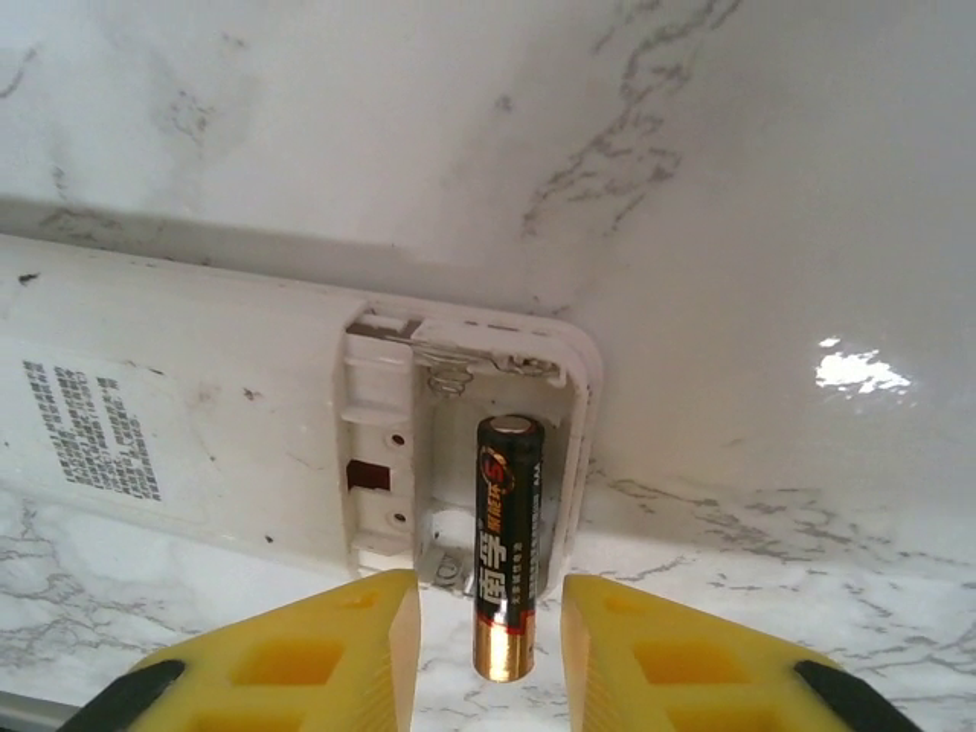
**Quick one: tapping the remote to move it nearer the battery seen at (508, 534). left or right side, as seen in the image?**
left

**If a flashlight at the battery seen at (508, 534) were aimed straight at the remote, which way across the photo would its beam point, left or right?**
left

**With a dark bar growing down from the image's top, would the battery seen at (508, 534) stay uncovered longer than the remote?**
yes

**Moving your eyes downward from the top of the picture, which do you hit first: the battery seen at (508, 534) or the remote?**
the remote

